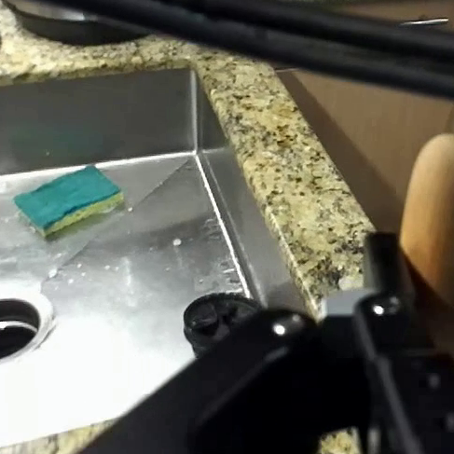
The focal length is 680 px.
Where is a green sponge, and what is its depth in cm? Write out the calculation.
Position in the image: (79, 194)
Edges: (27, 218), (111, 181)
Apparent size = √((111 − 27)² + (218 − 181)²) = 92 px
True size ≈ 11.1 cm
Distance = focal length × true size / apparent size = 680 × 11.1 / 92 = 82.0 cm
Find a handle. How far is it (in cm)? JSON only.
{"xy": [452, 219], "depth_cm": 15.3}
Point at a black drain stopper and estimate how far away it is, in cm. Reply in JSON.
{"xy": [220, 310], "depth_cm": 72.6}
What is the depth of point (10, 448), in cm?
44.2
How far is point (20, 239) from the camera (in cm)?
82.4
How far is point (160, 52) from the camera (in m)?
0.886
